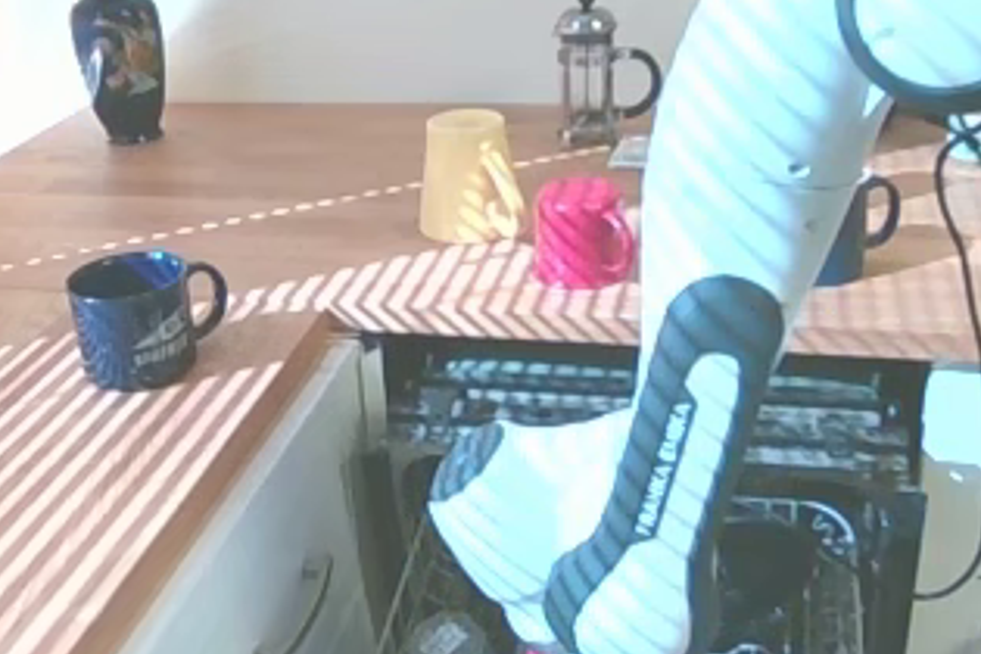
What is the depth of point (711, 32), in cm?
61.4
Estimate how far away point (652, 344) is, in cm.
64.7
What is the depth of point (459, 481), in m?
0.785
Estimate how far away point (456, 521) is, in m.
0.787
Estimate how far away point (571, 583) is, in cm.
69.2
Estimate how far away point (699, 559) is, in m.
0.666
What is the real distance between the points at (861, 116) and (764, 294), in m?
0.098
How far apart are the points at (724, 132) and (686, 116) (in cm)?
2.4
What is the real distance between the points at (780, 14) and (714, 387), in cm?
18.8
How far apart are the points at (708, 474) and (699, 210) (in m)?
0.139
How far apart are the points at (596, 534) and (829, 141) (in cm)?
24.5
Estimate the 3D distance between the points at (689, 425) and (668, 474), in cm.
3.1
